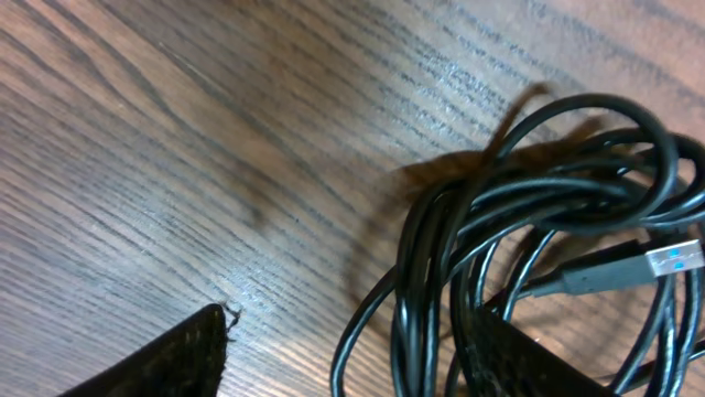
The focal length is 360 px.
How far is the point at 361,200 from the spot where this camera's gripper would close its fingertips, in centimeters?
4.0

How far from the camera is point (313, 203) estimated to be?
4.60 inches

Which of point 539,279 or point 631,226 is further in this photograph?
point 539,279

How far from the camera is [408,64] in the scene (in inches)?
4.10

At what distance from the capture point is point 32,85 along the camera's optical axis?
0.098 meters

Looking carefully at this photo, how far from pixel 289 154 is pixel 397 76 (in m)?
0.040

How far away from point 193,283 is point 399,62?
99mm

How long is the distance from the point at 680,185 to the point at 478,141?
0.076 meters

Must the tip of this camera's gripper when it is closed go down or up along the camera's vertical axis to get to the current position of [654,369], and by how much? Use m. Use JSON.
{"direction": "down", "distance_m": 0.030}

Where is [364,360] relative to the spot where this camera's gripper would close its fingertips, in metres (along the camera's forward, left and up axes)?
(0.047, -0.005, -0.031)

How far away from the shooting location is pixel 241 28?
9.7 cm

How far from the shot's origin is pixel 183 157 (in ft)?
0.354

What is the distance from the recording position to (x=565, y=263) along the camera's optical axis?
4.83 inches

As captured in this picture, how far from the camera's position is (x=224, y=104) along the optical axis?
10.3 cm

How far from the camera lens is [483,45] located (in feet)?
0.341

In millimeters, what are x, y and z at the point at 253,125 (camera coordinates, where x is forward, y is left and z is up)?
(106, 30, 22)

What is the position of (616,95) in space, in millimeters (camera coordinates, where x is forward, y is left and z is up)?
(109, -81, 32)

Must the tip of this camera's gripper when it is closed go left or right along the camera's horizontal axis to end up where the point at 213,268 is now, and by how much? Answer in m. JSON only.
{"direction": "left", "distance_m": 0.047}

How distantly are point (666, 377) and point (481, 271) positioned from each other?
0.081 metres

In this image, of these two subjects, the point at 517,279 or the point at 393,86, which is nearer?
the point at 393,86

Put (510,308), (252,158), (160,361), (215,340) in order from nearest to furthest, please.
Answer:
(160,361) → (215,340) → (252,158) → (510,308)

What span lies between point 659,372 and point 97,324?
20.2 cm

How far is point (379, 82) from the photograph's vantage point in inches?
4.14

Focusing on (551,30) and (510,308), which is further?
(510,308)

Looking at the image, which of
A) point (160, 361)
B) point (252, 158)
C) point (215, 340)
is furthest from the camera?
point (252, 158)

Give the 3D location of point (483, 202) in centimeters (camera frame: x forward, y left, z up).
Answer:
(10.4, -3.8, -0.1)

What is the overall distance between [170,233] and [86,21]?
0.207ft
